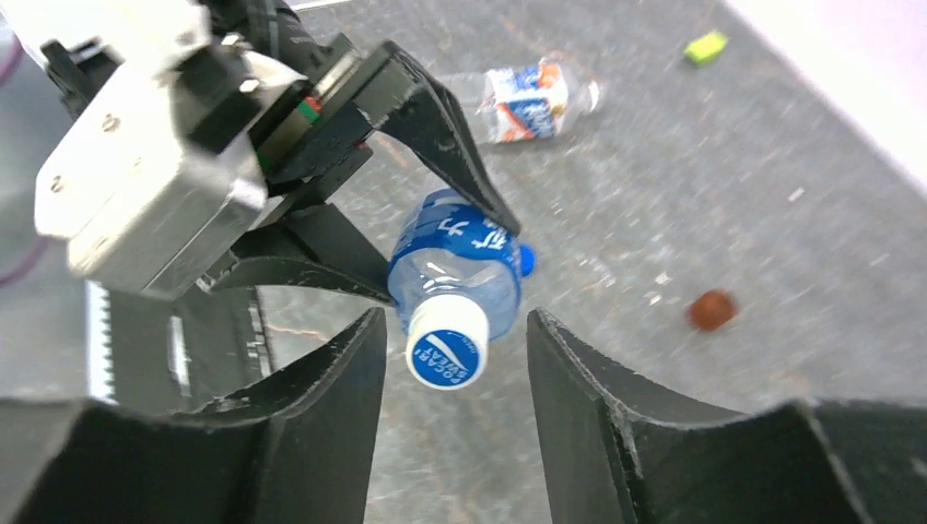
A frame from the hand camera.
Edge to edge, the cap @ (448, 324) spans 2.8 centimeters.
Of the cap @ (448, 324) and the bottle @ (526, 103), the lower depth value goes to the cap.
